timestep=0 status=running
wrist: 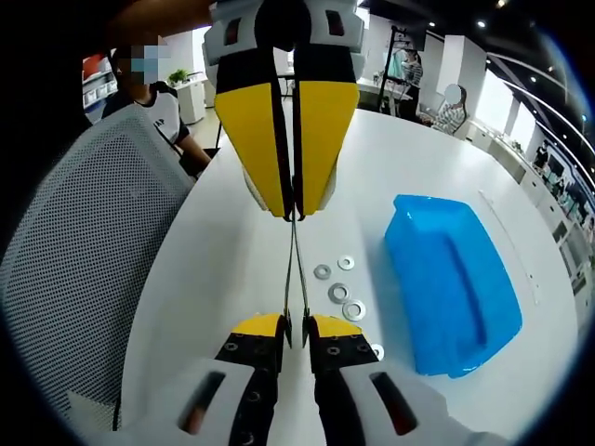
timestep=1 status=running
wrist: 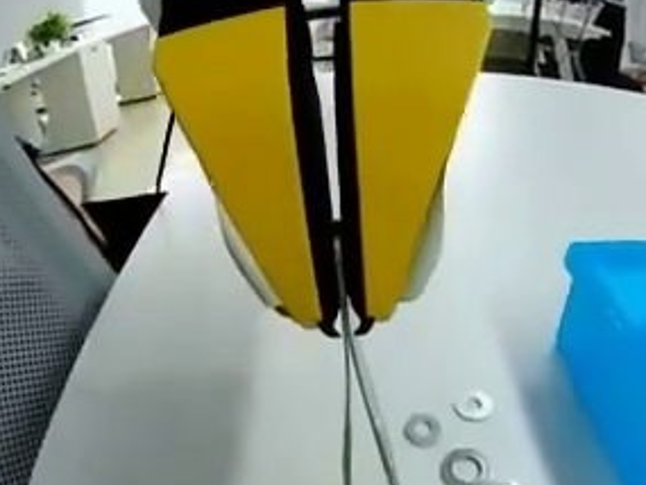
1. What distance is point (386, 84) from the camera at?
6.2 cm
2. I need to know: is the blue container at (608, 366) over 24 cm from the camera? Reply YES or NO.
NO
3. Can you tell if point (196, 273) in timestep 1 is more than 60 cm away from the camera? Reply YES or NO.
NO
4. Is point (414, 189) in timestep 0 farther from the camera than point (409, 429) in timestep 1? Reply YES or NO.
YES
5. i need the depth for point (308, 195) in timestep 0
6.2 cm
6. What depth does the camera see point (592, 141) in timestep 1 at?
45.4 cm
